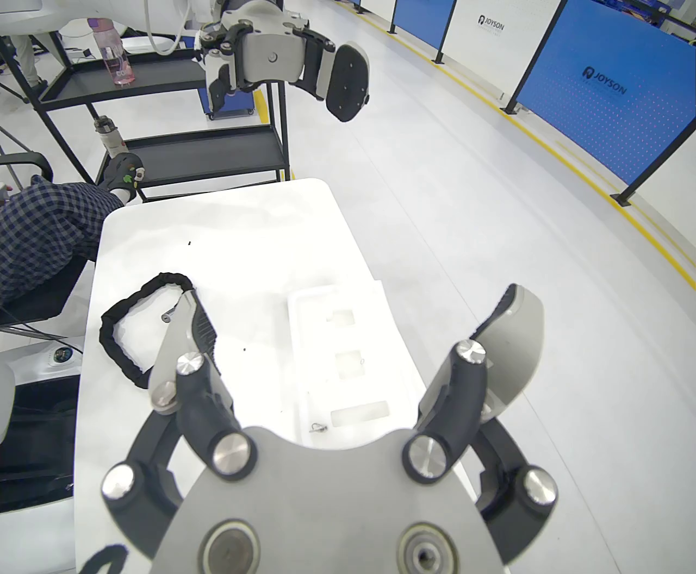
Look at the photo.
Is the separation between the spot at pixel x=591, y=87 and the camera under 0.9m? No.
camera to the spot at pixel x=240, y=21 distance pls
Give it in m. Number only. 0.20
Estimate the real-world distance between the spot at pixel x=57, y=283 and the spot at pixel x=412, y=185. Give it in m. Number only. 1.87
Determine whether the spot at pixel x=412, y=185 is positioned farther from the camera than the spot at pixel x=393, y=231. Yes.
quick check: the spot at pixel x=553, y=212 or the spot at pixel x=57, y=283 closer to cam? spot at pixel x=57, y=283
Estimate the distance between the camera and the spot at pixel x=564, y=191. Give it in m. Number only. 2.03
